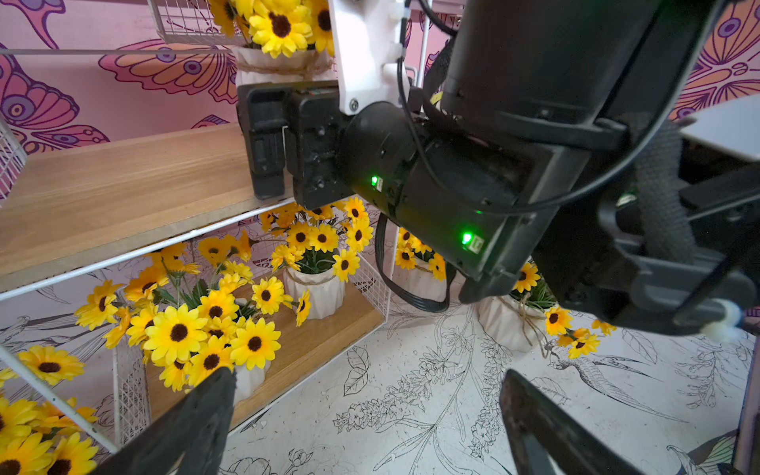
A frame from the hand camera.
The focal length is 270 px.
the sunflower pot at (325,287) horizontal side vs hand: left
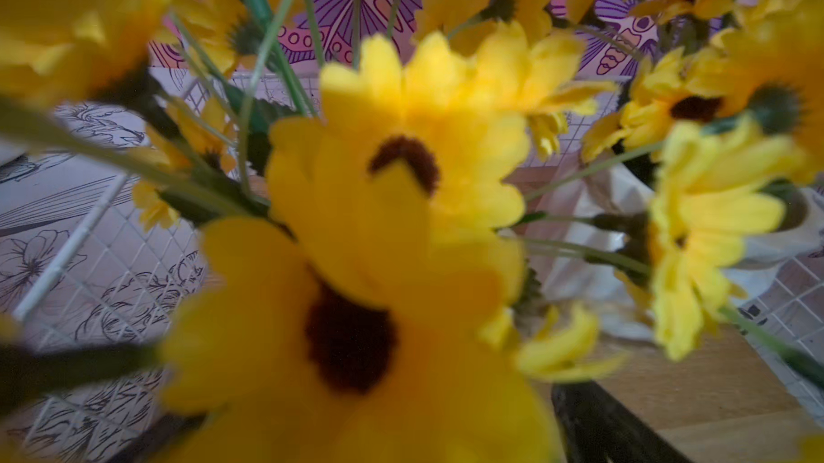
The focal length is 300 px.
the sunflower at (751,71) horizontal side vs hand: right
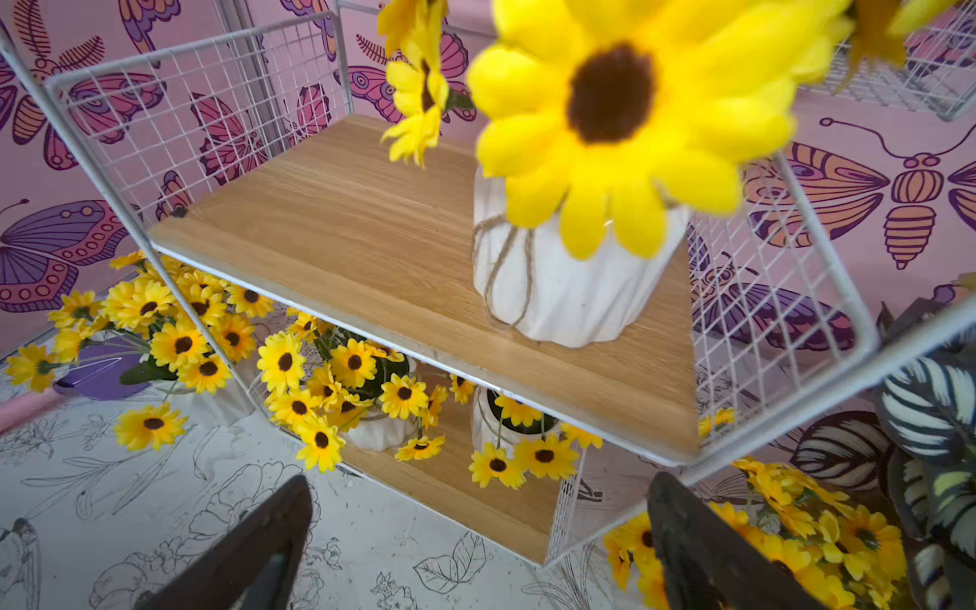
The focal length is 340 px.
the sunflower pot at (571,301) horizontal side vs hand: right
